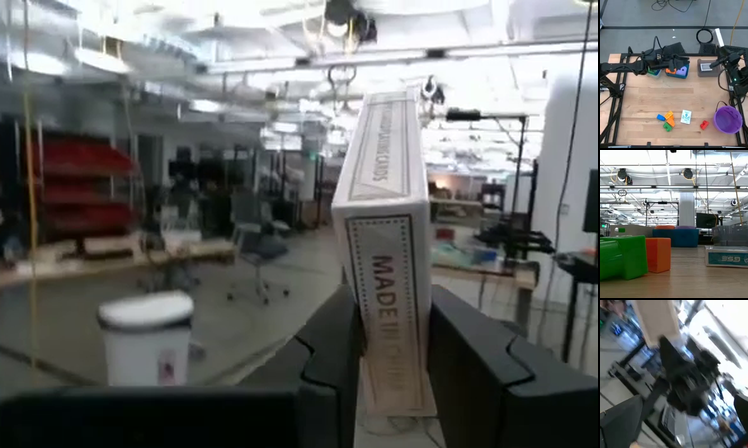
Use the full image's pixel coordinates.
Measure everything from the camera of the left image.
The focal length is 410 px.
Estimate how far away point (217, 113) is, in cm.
503.3
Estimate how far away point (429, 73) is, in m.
4.41
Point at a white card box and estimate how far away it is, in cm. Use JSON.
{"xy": [384, 229], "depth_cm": 7.7}
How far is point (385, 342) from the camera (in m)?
0.09
